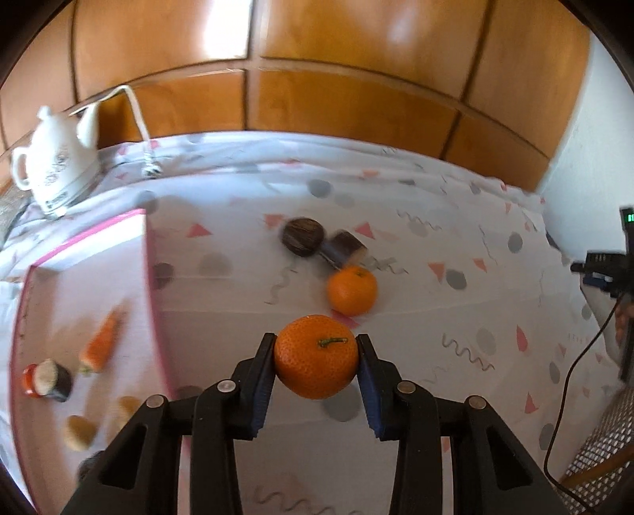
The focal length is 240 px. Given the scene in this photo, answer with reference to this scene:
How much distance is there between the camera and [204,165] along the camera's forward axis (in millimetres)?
314

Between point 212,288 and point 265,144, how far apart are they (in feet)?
0.869

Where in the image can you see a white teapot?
(56, 159)

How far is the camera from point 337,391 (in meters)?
0.098

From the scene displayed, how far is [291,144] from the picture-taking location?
0.349m

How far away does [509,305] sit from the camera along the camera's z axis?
0.234 meters

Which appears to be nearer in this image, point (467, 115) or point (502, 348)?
point (502, 348)

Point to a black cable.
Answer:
(563, 401)

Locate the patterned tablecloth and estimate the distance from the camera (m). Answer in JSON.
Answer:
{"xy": [436, 317], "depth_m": 0.211}

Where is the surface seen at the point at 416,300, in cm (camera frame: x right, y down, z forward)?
(9.8, 2.4, 22.1)

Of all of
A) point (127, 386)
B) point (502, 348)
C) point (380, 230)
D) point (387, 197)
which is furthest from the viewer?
point (387, 197)

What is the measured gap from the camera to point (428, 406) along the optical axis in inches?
2.47

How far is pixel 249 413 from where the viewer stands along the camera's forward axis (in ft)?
0.213

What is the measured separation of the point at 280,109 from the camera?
0.340 m

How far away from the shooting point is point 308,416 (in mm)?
143

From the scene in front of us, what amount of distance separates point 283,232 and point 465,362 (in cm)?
21.2

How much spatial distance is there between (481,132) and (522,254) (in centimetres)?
28.5

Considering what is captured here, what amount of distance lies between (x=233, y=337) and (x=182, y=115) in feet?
1.299

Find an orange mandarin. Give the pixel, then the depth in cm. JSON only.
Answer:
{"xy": [316, 357], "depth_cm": 9.5}

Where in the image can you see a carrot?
(101, 343)

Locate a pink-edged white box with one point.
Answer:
(85,317)

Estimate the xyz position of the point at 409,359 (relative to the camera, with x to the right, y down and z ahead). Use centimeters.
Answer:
(7.8, 6.9, 18.1)
